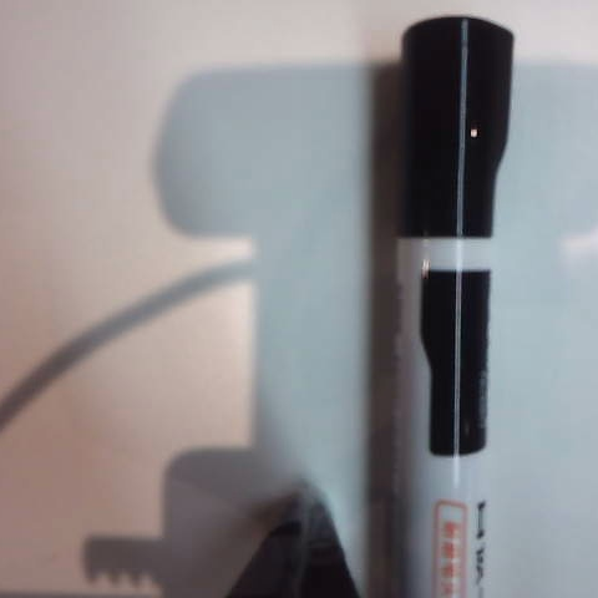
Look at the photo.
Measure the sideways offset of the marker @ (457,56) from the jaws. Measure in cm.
Right by 2.2 centimetres.
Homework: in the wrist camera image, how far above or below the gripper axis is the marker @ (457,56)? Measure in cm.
Up by 6.9 centimetres.
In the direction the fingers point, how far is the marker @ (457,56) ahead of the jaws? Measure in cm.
Approximately 2.3 centimetres.
